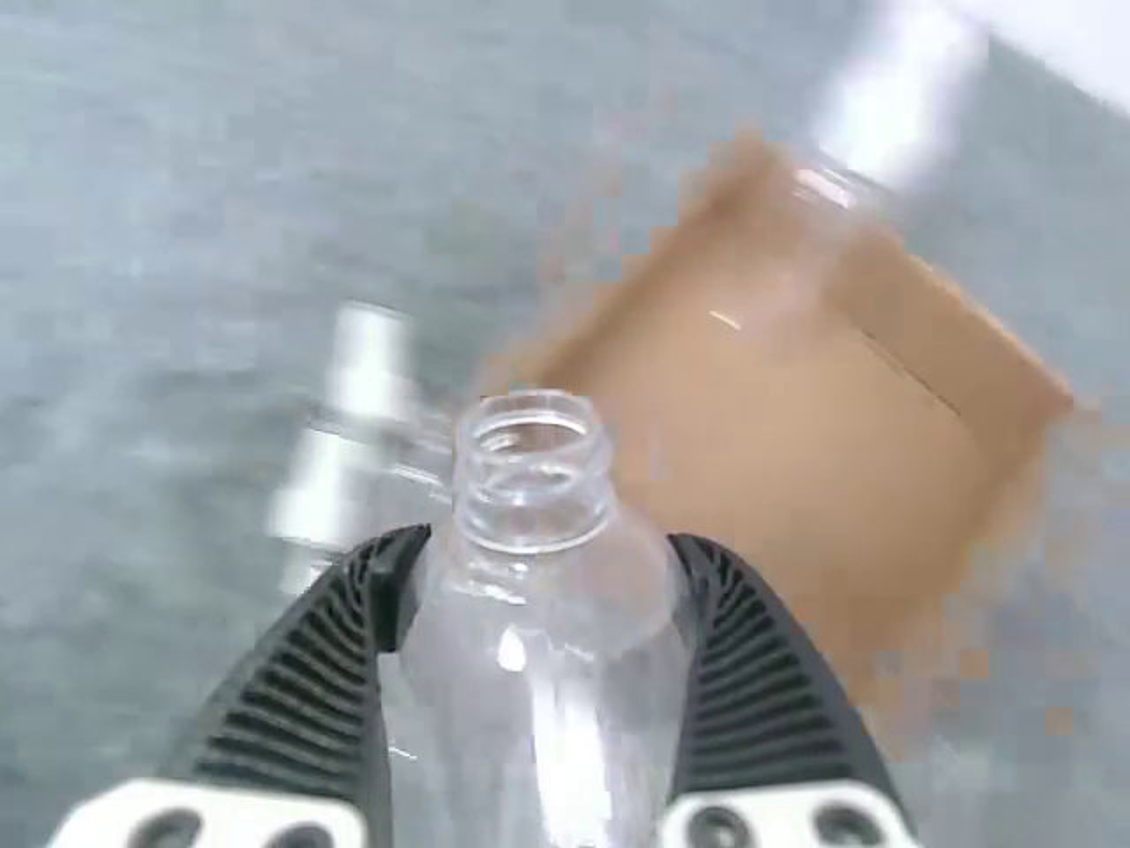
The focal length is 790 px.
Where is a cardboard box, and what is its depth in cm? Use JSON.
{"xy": [853, 449], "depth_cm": 31.6}
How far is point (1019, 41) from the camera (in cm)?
38.0
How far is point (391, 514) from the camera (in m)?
0.283
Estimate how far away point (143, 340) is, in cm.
29.0
